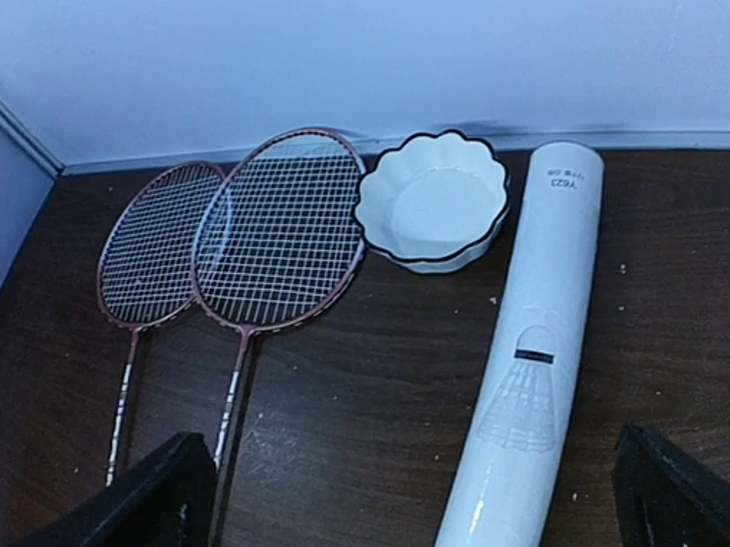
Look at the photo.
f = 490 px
1. If only the gripper can be moved, which way, right or left, should it go in the camera image to line up with the racket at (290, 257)?
left
2. To keep clear of the racket, which way should the gripper head, right or left, from the camera's view?
right
